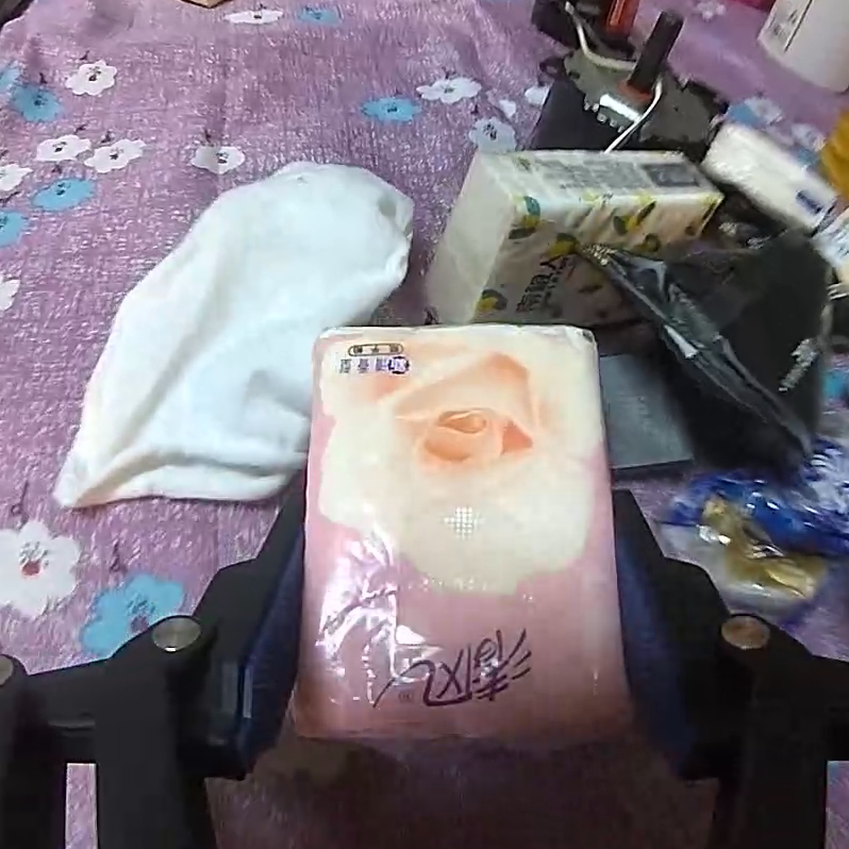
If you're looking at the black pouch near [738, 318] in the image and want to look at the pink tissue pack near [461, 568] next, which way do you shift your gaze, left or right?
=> left
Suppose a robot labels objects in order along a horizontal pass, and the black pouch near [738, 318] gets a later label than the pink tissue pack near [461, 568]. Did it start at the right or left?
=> left
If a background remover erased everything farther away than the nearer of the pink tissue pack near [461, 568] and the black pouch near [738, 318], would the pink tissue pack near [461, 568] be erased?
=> no
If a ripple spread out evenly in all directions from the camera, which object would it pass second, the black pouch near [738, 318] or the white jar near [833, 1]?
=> the white jar
